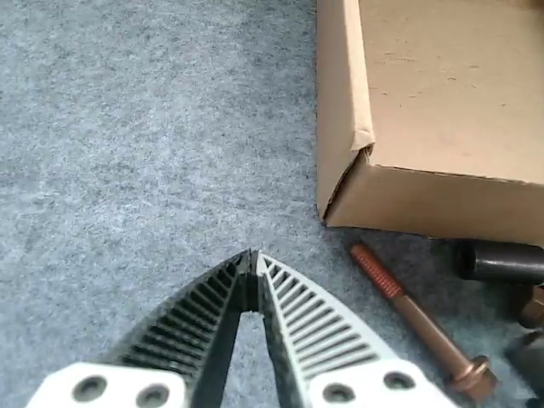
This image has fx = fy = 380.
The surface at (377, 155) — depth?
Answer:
Its depth is about 19.6 centimetres.
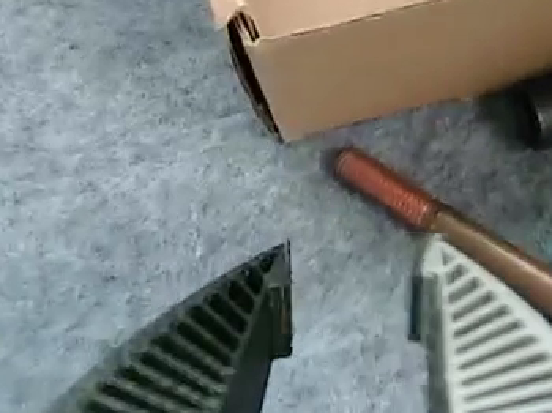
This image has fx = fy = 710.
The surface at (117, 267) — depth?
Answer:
Its depth is about 19.1 centimetres.
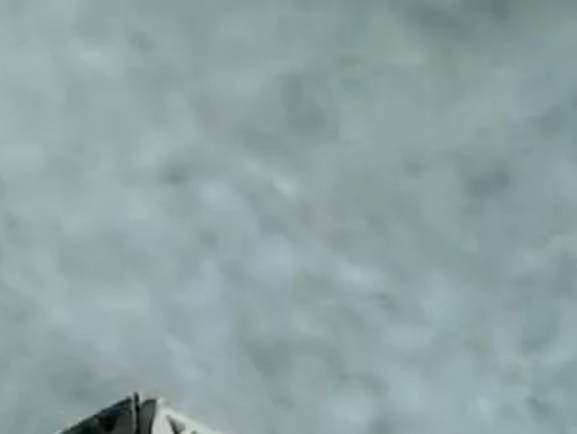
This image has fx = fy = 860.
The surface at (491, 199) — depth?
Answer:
Its depth is about 13.7 centimetres.
